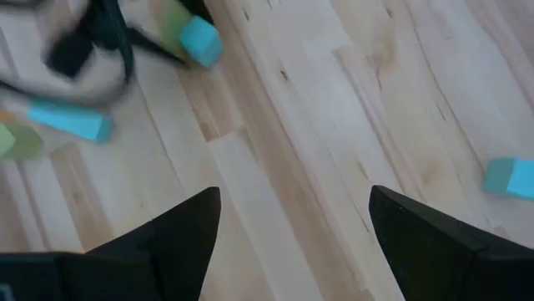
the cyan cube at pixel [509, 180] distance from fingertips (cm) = 21.1
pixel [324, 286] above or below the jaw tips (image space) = below
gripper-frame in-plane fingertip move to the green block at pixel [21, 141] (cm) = left by 27.9, down by 3.5
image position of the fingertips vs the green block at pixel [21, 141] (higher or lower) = lower
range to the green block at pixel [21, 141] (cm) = 28.8
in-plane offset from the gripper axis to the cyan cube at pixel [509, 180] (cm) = right by 18.1, down by 4.1
